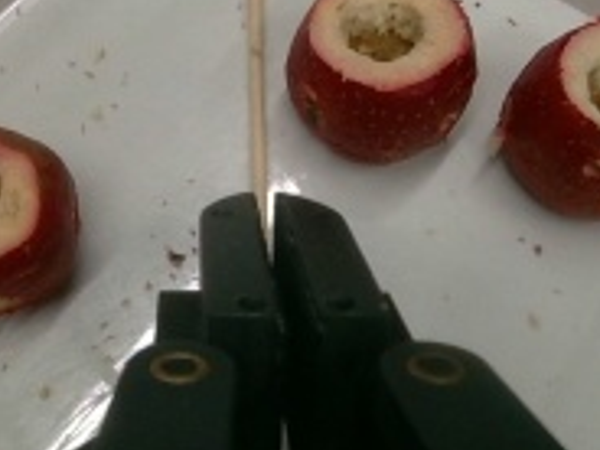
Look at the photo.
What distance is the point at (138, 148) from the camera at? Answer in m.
roughly 0.121m
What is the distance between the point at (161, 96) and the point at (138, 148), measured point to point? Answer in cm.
roughly 1.1cm
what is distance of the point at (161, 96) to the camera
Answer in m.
roughly 0.126m
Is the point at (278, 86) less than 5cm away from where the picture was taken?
no
